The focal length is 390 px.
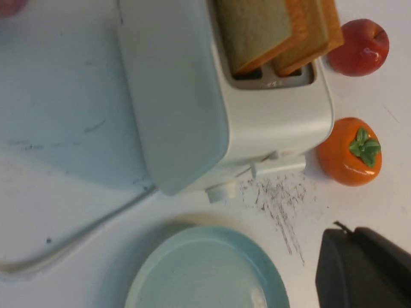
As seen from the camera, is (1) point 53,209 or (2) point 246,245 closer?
(1) point 53,209

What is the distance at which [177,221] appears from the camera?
40.9cm

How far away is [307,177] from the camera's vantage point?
20.08 inches

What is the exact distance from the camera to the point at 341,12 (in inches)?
24.32

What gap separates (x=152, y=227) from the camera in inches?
15.55

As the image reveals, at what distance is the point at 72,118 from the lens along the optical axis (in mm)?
383

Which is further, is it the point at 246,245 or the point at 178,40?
the point at 246,245

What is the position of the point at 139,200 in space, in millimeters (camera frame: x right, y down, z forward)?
(-68, 48, 396)

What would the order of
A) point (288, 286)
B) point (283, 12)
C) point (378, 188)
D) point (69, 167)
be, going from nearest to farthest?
point (283, 12) < point (69, 167) < point (288, 286) < point (378, 188)

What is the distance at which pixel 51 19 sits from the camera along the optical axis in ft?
1.306

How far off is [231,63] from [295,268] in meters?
0.298

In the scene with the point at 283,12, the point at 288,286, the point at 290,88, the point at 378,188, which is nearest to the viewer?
the point at 283,12

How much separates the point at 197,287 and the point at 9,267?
18.2cm

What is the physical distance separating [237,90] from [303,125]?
0.063 m

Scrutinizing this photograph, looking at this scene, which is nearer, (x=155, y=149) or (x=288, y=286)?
(x=155, y=149)

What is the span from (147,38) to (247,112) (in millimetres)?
140

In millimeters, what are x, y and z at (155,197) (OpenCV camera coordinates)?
(-53, 47, 409)

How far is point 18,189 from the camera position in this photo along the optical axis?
34.5 cm

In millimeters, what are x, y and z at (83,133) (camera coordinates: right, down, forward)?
(-122, -21, 385)

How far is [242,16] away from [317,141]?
0.382 feet

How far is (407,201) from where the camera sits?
0.585 meters

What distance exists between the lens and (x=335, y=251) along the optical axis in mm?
102

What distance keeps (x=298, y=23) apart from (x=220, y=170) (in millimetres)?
120
